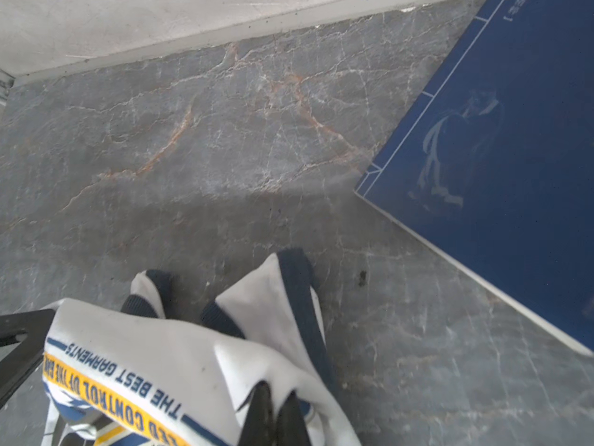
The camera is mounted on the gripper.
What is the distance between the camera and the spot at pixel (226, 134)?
around 10.0 inches
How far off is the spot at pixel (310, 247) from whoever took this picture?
around 8.3 inches
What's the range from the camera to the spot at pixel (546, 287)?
around 5.8 inches
